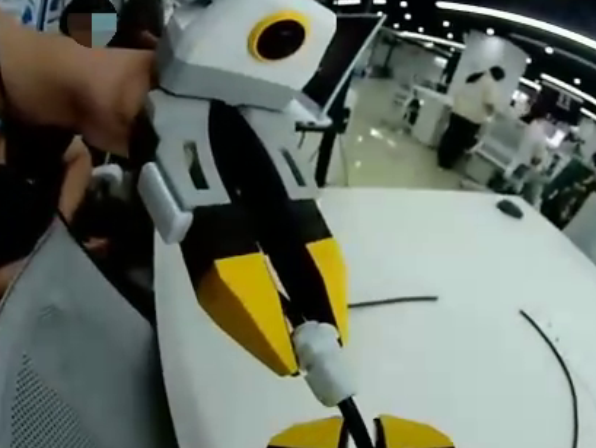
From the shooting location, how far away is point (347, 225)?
1.838ft

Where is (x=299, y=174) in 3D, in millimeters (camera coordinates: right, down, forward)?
(0, -23, 144)

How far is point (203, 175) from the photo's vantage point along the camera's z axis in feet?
0.368

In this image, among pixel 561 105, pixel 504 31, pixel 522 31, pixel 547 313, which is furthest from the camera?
pixel 504 31

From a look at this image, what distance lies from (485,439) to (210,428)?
1.003ft

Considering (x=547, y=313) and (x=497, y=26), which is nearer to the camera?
(x=547, y=313)

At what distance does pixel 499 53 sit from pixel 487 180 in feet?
11.935

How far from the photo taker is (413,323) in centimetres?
38.6

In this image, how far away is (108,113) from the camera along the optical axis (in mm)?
130

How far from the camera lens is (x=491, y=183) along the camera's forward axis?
279.6 centimetres

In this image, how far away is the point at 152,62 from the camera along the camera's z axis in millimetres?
126

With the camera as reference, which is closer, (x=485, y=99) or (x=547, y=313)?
(x=547, y=313)

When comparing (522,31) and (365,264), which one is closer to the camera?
(365,264)

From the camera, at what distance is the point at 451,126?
3275 millimetres

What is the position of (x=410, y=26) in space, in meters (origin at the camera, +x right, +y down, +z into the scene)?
(2.006, -4.084, 5.022)

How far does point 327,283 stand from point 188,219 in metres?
0.060

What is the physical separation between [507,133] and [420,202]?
259.0 cm

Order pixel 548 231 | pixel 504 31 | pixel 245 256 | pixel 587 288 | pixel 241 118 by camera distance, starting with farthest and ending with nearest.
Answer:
pixel 504 31, pixel 548 231, pixel 587 288, pixel 241 118, pixel 245 256

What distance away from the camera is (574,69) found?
11.222 ft

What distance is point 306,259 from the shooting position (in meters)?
0.126

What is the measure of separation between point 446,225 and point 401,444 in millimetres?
650

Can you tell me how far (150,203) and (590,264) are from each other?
115.8 centimetres

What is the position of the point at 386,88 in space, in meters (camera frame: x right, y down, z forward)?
(1.463, -2.458, 4.957)
